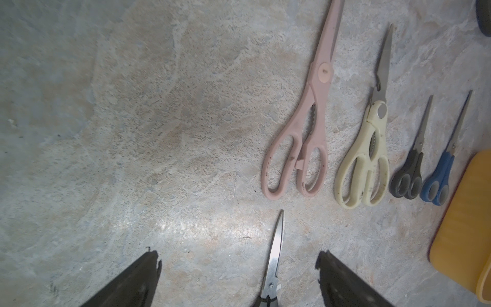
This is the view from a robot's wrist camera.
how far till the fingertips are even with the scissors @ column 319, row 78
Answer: The scissors @ column 319, row 78 lies ahead of the gripper tips, along the gripper axis, by 11.4 cm.
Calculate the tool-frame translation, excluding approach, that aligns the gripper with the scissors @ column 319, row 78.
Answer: The sideways and vertical offset from the gripper's axis to the scissors @ column 319, row 78 is 7.6 cm to the right and 8.0 cm up.
